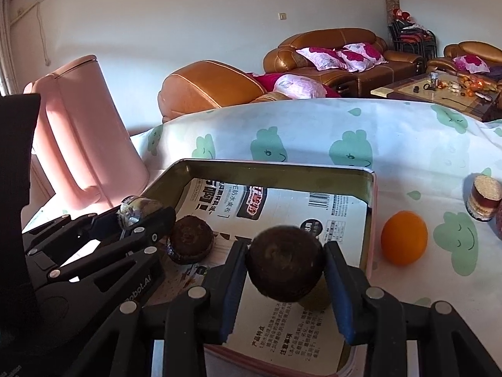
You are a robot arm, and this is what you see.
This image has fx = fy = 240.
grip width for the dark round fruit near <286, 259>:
0.04 m.
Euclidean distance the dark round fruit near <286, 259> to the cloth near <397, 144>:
0.17 m.
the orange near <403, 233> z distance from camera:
0.14 m.
